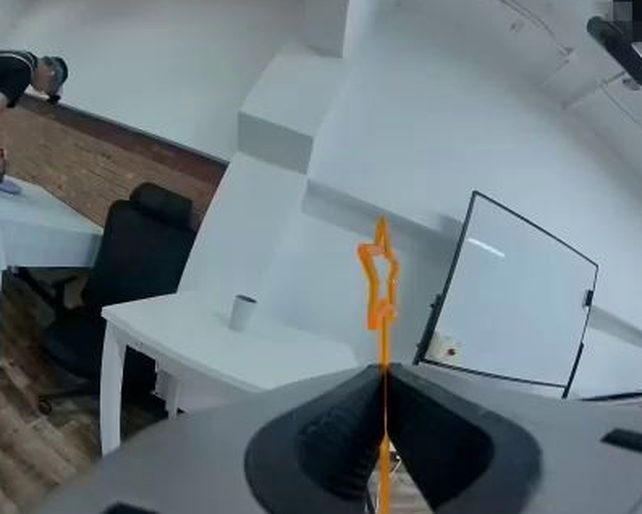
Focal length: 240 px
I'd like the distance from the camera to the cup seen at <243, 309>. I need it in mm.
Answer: 860 millimetres
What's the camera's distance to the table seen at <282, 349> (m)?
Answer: 0.866 metres
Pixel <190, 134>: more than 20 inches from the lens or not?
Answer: yes
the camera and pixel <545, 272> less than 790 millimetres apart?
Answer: no
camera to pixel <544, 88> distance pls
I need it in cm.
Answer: 121.9 centimetres
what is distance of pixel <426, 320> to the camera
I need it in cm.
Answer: 132.9 centimetres
